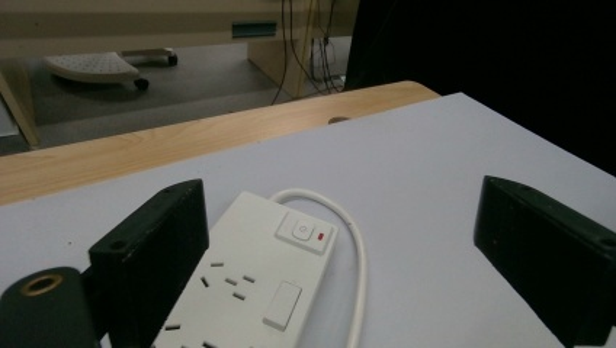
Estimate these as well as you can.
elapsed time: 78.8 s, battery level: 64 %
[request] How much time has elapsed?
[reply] The elapsed time is 78.8 s.
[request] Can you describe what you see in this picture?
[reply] A white power strip with a cord lies on a white surface between two black gripper fingers, with a wooden edge, a desk and some dark cables in the background.
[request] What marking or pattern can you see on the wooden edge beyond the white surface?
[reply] It has a light brown wood grain pattern.
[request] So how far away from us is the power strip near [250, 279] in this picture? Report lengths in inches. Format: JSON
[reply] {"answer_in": 7.9}
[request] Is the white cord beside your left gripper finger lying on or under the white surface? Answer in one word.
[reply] On
